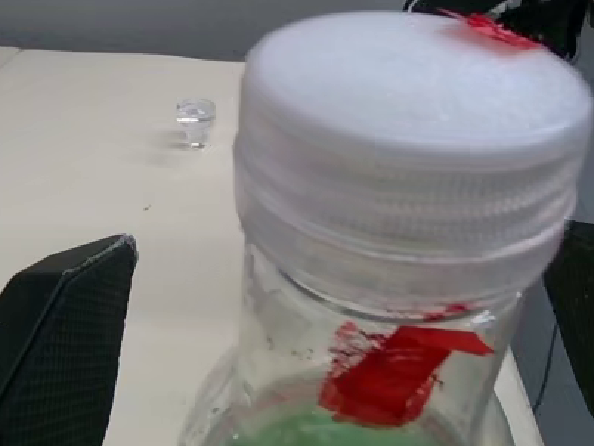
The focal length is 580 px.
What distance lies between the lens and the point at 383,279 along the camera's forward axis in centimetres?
6.4

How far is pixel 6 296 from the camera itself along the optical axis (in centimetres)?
7.0

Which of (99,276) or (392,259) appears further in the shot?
(99,276)

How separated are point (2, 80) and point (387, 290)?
53.5cm

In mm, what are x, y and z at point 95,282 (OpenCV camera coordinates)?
(-29, 8, 82)

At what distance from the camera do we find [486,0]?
0.196 m

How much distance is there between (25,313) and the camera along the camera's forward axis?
6.7 centimetres

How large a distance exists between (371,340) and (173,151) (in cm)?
36.7

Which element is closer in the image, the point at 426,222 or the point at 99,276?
the point at 426,222

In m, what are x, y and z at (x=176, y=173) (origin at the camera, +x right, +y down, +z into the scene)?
(-0.083, -0.034, 0.397)

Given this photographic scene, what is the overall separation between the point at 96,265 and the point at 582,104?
6.6 centimetres

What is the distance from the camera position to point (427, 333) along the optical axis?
0.232ft

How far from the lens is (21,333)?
64 millimetres

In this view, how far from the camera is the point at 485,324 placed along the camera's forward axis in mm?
76

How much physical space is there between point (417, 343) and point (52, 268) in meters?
0.049

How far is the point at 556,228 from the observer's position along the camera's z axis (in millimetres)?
72

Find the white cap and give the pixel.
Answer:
[412, 135]
